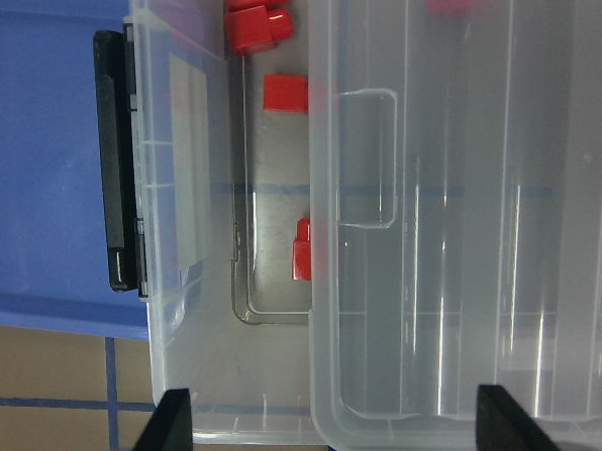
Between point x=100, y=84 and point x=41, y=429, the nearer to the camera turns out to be point x=100, y=84.
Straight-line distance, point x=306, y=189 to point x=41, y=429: 15 inches.
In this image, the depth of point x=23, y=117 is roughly 18 inches.
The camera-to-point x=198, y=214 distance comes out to 14 inches.
